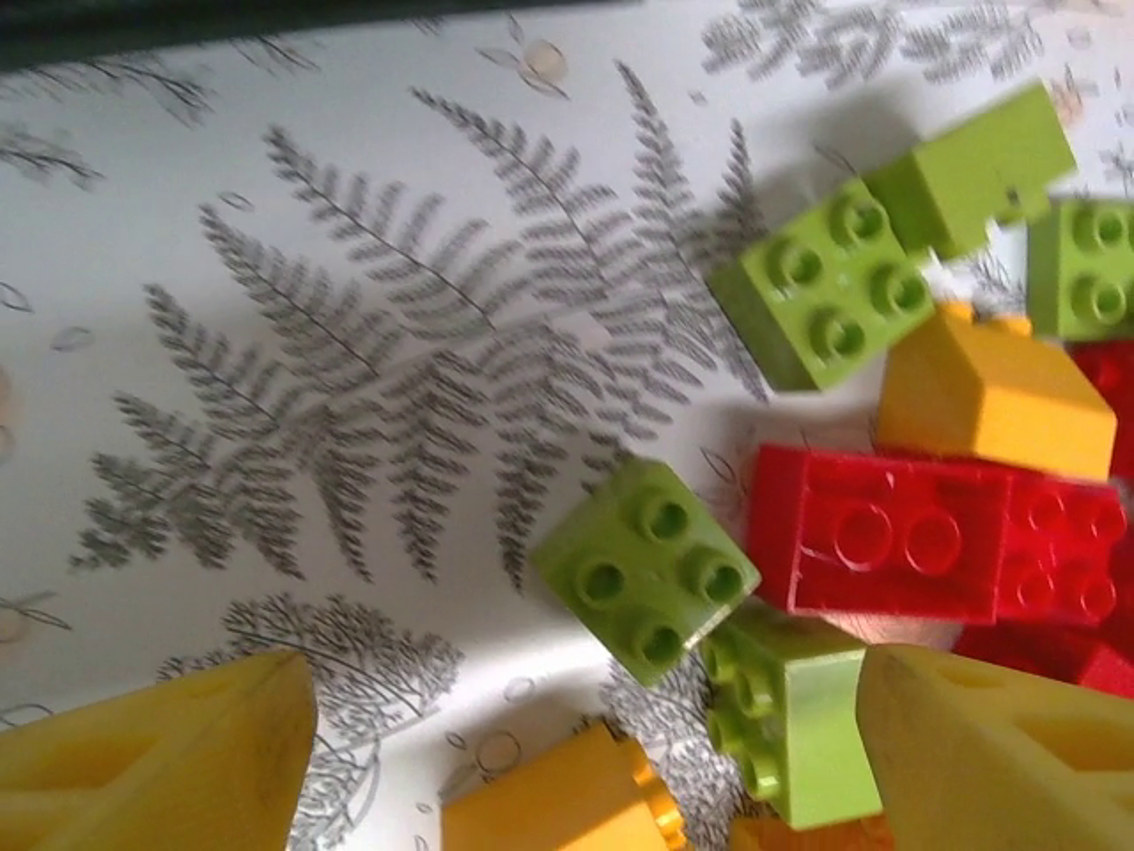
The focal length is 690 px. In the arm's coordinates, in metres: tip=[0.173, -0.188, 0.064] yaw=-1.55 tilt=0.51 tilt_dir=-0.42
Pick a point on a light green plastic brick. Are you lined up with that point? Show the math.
Light green plastic brick: at (640, 559)
Where the gripper would land: (527, 592)
Offset right in the picture ≈ 0.018 m
Offset up in the picture ≈ 0.010 m
Picture right, in the arm's axes = (cos(yaw), sin(yaw)) = (cos(-1.55), sin(-1.55)) = (0.021, -1.000)
Picture up, in the arm's axes = (-sin(yaw), cos(yaw)) = (1.000, 0.021)
Move = offset right × picture right + offset up × picture up = 0.018 × (0.021, -1.000) + 0.010 × (1.000, 0.021) = (0.010, -0.018) m
New position = tip + move = (0.173, -0.188) + (0.010, -0.018) = (0.183, -0.206) m
Length of the move = √(0.010² + (-0.018)²) = 0.021 m
Lined up (within 0.02 m)? 0.021 ≥ 0.02, so no
